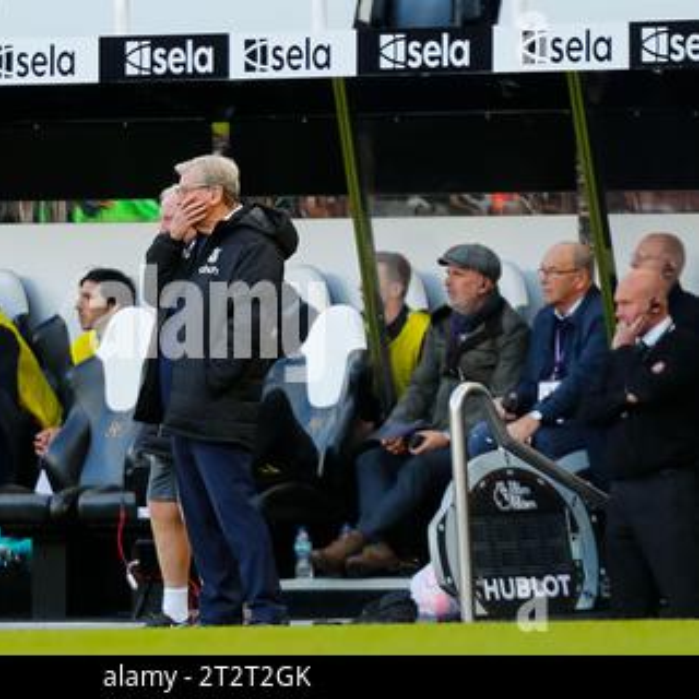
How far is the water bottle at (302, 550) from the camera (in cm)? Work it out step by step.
Edges: (302, 527), (304, 578)
Actual span ~ 21.4 cm
Apparent span = sqrt((304 - 302)**2 + (578 - 527)**2) = 51 px
Focal length ~ 3020 px
Distance = focal length * actual span / apparent span = 3020 * 21.4 / 51 = 1267.2 cm
